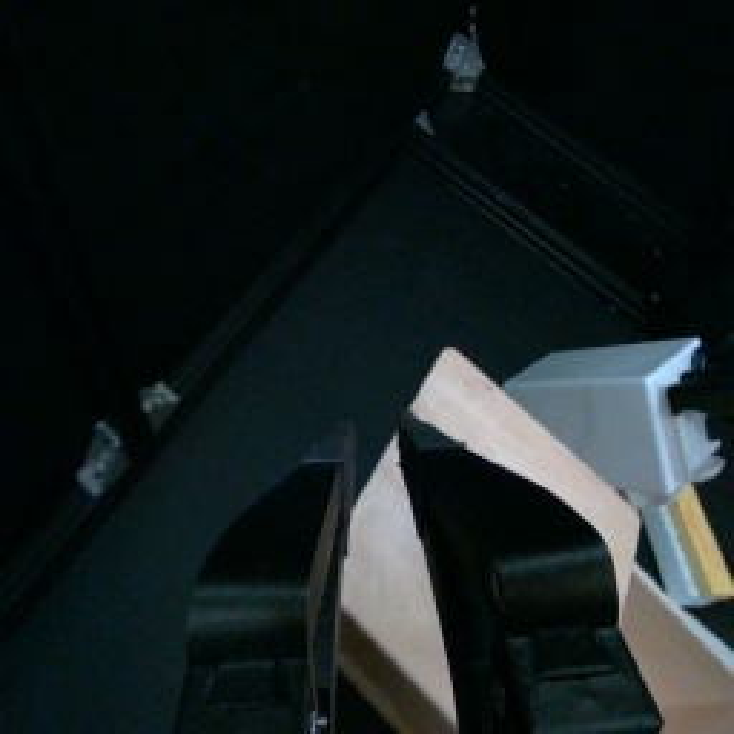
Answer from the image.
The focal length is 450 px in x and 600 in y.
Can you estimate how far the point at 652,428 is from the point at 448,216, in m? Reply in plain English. As the crow flies, the point at 448,216 to the point at 652,428 is 0.303 metres.
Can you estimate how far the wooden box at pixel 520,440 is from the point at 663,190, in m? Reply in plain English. As the crow flies, the point at 663,190 to the wooden box at pixel 520,440 is 0.506 metres.
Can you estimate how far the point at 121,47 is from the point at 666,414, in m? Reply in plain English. As the crow flies, the point at 666,414 to the point at 121,47 is 0.360 metres.
